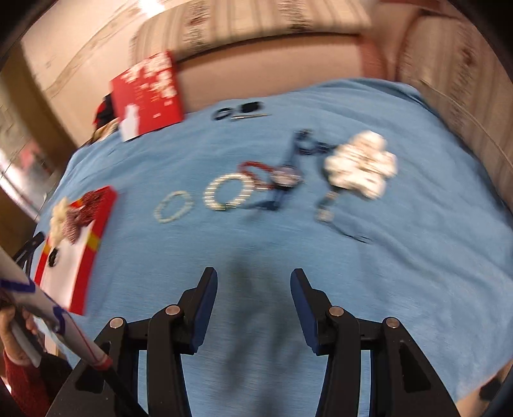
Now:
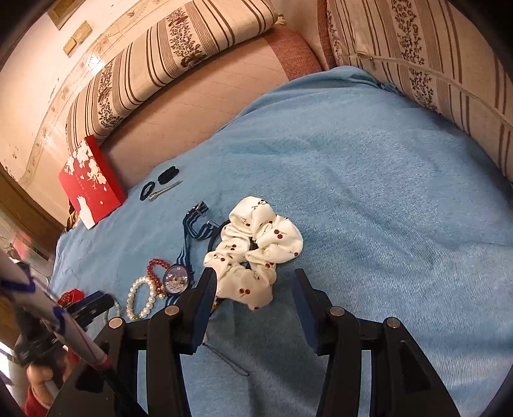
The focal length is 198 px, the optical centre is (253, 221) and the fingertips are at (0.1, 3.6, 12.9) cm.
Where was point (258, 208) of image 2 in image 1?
[379, 140]
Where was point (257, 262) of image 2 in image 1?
[374, 171]
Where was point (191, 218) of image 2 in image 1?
[299, 137]
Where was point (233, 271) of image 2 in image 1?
[360, 170]
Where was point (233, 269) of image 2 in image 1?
[356, 169]
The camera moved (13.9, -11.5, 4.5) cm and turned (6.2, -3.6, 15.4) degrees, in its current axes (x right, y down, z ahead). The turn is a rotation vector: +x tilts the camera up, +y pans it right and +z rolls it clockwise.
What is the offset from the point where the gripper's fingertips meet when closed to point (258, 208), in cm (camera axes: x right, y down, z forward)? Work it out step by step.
Match in image 1: (379, 140)
Lens distortion: too large to triangulate
Depth by eye ≈ 15.8 cm
Right of the camera = (x - centre x) · depth / focal length = (258 - 253) · 15.8 / 198 = 0.4 cm
Down from the camera = (y - centre y) · depth / focal length = (208 - 221) · 15.8 / 198 = -1.0 cm
From the fingertips = (right, down, depth) - fingertips = (0.4, -1.0, 15.8) - (0.1, 3.6, 12.9) = (0.3, -4.6, 2.9) cm
Would closing now pinch that exact spot? no
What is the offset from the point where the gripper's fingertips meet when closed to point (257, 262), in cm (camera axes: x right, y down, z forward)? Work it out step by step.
Match in image 1: (374, 171)
Lens distortion: too large to triangulate
Depth by eye ≈ 15.9 cm
Right of the camera = (x - centre x) · depth / focal length = (257 - 253) · 15.9 / 198 = 0.3 cm
Down from the camera = (y - centre y) · depth / focal length = (262 - 221) · 15.9 / 198 = 3.3 cm
From the fingertips = (right, down, depth) - fingertips = (0.3, 3.3, 15.9) - (0.1, 3.6, 12.9) = (0.2, -0.3, 3.0) cm
Would closing now pinch that exact spot? no
